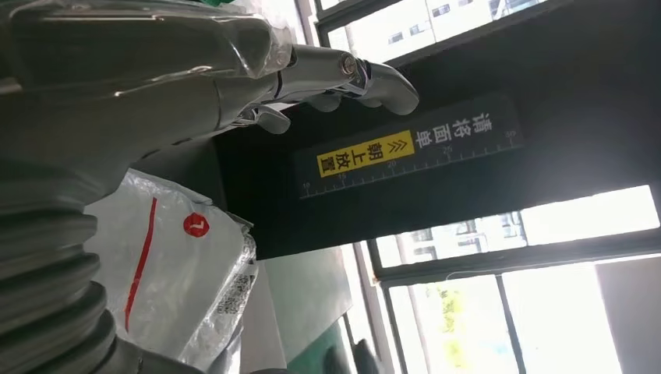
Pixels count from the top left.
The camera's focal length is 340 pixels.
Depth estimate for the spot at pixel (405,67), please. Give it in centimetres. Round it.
31 cm
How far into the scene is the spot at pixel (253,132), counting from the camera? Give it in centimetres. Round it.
37 cm
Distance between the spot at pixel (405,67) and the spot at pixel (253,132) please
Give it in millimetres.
174 mm
